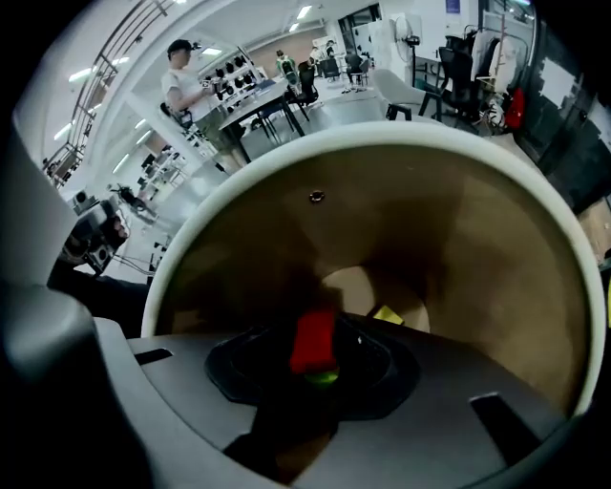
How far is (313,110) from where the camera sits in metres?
2.079

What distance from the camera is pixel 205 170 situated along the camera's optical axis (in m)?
2.493

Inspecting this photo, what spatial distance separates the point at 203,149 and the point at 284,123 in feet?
7.139

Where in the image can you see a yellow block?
(389, 314)

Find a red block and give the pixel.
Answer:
[314,341]

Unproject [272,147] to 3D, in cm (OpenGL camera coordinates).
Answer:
(-60.9, 143.4, -187.2)

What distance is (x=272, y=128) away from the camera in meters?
2.100

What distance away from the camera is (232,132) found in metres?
0.990

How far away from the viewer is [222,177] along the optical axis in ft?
6.615

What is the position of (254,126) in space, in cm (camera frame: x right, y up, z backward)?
(-128.1, 254.6, -249.1)

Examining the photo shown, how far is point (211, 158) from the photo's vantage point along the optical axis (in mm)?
2690

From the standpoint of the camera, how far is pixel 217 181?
6.666 feet

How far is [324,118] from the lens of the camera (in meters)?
1.829
